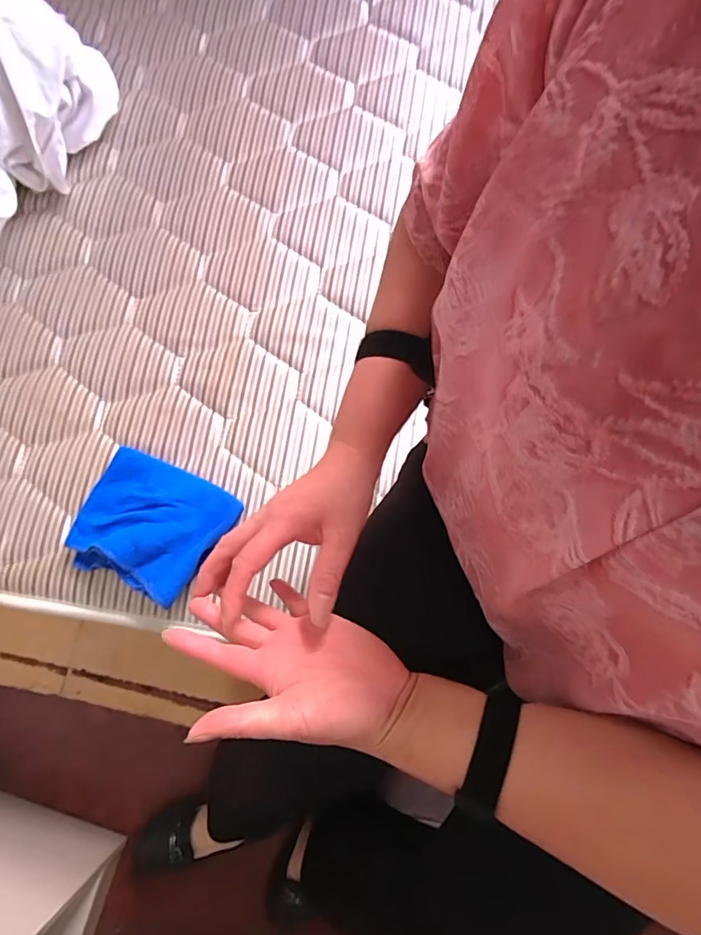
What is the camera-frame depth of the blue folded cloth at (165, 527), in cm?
55.5
